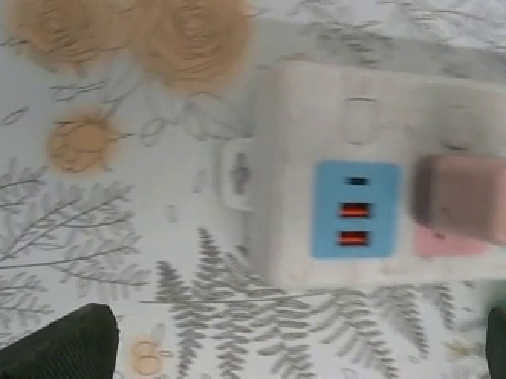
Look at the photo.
**After a horizontal flip of the picture, which one should I tell a viewer is the leftmost, the plug or the strip?**
the plug

**If the camera were rotated 180 degrees about its viewing axis, would the plug appear to the right of the gripper?**
no

**In a y-up frame laid over the photo, is the y component of the offset vector from the strip toward the plug positive or negative?**
negative

